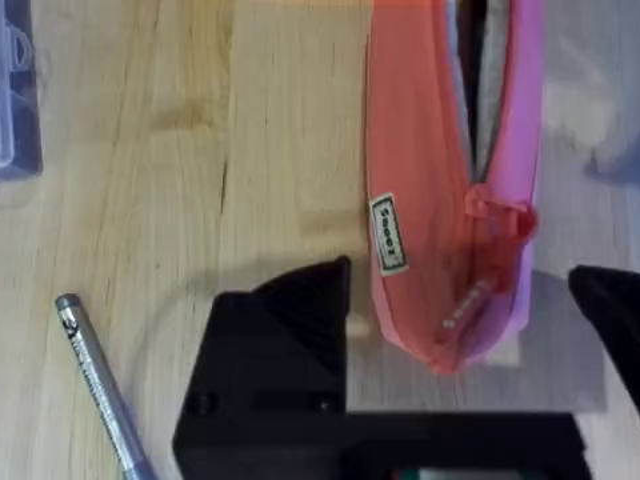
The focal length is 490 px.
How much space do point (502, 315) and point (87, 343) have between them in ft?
0.70

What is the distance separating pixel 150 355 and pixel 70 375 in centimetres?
4.4

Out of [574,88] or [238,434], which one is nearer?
[238,434]

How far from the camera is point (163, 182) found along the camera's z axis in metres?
0.29

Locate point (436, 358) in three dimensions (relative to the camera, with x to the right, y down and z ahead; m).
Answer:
(0.051, 0.052, 0.209)

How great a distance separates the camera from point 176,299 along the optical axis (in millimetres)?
274

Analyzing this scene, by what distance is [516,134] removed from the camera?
7.05 inches

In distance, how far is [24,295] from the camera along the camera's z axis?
28.3 cm

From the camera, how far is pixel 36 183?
0.965 feet

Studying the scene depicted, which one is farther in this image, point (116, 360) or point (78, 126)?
point (78, 126)

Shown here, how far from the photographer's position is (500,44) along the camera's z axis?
0.607ft

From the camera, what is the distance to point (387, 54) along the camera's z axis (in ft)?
0.66

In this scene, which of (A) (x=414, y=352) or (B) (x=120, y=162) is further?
(B) (x=120, y=162)

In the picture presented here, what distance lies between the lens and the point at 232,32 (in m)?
0.30

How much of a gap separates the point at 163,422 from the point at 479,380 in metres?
0.17

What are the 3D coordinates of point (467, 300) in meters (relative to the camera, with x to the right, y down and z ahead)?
(0.060, 0.025, 0.195)

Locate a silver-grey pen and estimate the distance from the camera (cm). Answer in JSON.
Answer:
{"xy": [103, 387], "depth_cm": 26.3}

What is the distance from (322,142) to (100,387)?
0.588 feet
